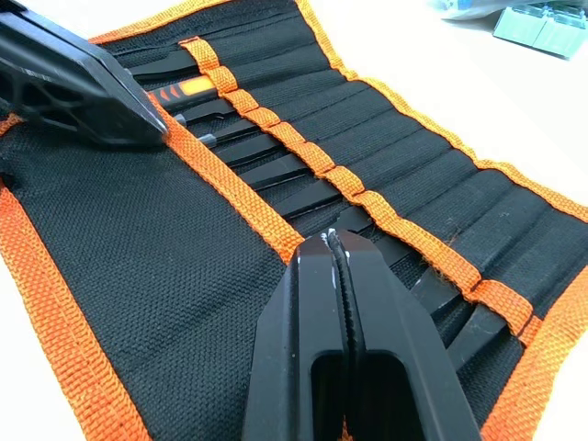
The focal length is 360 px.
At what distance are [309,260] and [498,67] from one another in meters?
0.24

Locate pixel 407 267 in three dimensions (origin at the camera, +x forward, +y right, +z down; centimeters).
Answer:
(11.7, 3.7, 1.5)

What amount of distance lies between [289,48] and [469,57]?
0.13 meters

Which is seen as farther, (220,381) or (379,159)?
(379,159)

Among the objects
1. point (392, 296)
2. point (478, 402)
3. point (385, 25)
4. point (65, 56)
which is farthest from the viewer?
point (385, 25)

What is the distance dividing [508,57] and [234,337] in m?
0.27

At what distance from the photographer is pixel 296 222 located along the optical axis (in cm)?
12.7

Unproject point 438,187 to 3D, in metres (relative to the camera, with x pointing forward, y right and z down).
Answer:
(0.142, 0.057, -0.012)

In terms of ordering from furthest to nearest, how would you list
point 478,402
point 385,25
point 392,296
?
point 385,25, point 478,402, point 392,296

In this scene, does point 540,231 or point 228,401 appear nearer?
point 228,401

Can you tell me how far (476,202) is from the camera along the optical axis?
138mm

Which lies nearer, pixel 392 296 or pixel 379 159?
pixel 392 296

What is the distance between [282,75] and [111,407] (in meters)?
0.16

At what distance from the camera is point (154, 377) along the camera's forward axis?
8.5 centimetres

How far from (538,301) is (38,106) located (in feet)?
0.58

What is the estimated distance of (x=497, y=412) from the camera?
0.287ft

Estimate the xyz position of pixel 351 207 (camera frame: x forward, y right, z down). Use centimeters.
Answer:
(13.3, 2.1, -0.5)

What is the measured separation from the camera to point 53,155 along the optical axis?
0.422 feet

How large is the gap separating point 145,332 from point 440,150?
13.5 centimetres

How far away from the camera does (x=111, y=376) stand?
84 mm

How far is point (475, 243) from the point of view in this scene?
123 mm

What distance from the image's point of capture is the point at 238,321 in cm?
9.8

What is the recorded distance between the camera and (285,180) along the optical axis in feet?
0.46
